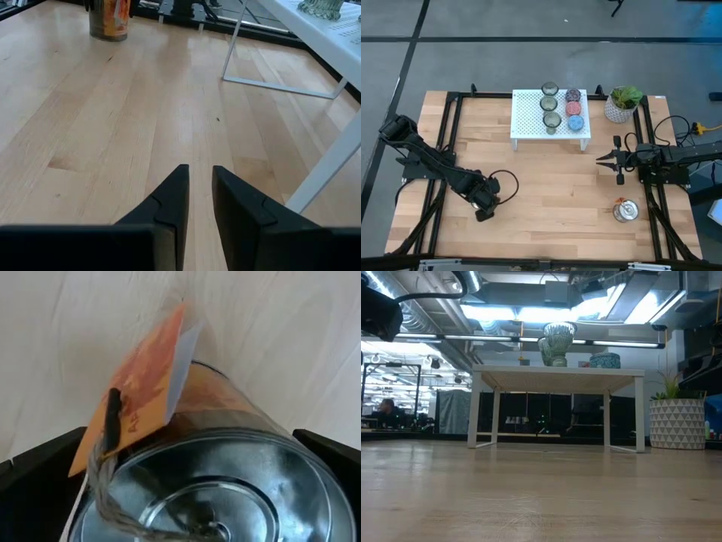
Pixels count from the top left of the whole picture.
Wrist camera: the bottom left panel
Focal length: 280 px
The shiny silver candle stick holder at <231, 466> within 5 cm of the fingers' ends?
yes
